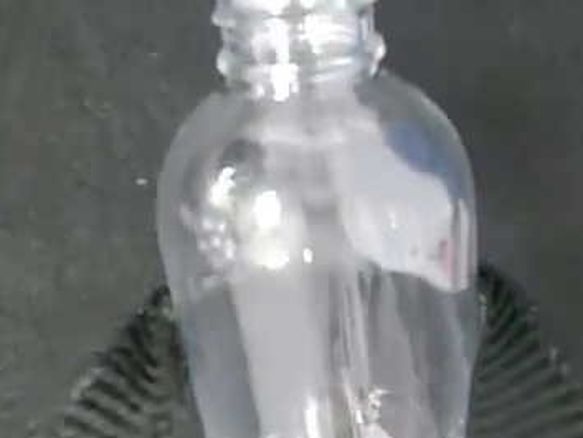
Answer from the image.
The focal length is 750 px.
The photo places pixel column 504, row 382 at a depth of 4.0 inches.
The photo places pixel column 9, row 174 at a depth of 6.3 inches.
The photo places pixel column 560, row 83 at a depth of 6.1 inches.
